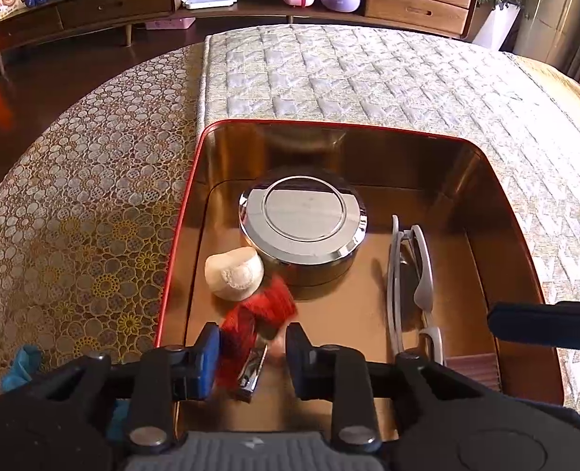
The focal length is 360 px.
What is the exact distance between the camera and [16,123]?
1.113 m

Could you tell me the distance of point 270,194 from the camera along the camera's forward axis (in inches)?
8.38

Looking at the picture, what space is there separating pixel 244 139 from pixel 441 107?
25.0 cm

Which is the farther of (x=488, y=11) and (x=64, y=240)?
(x=488, y=11)

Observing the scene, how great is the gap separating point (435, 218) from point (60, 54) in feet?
6.607

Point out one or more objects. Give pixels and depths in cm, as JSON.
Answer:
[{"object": "tabletop", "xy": [66, 224], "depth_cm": 23.6}, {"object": "round container", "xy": [305, 219], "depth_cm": 20.4}, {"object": "tin box", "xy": [181, 234], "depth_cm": 16.0}, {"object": "shell", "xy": [234, 272], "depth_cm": 17.9}]

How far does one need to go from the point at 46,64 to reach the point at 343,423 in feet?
6.711

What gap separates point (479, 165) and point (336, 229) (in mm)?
110

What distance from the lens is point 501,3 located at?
3.848 feet

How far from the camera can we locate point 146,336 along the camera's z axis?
7.58 inches

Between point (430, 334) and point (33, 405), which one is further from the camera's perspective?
point (430, 334)

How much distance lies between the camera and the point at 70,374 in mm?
76

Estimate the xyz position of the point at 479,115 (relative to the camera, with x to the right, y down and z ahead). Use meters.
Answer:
(0.220, -0.136, 0.351)

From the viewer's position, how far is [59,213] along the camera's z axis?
24.3cm

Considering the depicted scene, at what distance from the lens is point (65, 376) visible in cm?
7.4

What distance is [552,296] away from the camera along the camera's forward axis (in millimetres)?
219

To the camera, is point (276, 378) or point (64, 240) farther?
point (64, 240)

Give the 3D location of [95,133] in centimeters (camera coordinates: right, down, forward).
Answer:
(-18.8, -10.3, 30.2)
